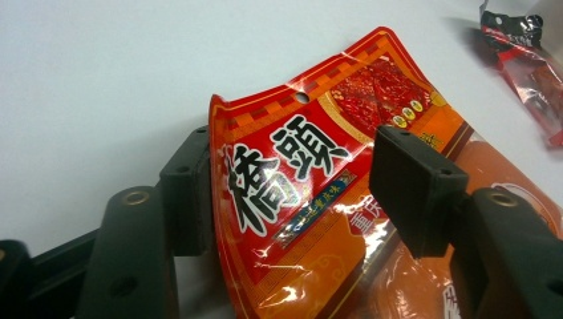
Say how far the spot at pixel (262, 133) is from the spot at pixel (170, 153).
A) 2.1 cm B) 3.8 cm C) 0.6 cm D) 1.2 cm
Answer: B) 3.8 cm
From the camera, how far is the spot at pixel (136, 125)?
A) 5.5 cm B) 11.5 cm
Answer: B) 11.5 cm
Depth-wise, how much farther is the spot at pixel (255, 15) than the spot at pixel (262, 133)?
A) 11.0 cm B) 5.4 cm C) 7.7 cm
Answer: B) 5.4 cm
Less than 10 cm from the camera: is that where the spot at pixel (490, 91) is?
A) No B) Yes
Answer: A) No
